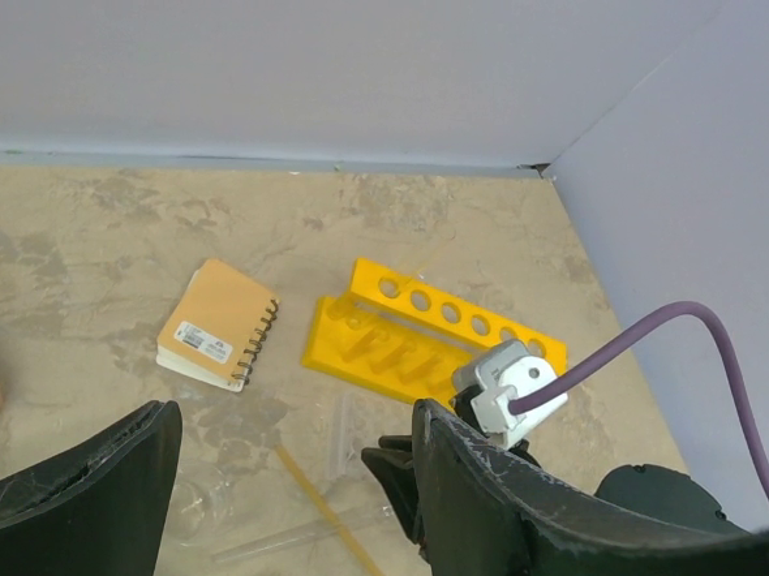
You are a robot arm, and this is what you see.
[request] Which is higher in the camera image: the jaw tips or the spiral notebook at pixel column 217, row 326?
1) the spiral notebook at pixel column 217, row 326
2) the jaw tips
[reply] 1) the spiral notebook at pixel column 217, row 326
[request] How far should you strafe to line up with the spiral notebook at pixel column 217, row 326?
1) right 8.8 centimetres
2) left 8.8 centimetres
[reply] 2) left 8.8 centimetres
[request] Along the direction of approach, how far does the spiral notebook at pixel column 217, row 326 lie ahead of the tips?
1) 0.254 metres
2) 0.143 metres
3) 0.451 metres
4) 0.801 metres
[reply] 1) 0.254 metres
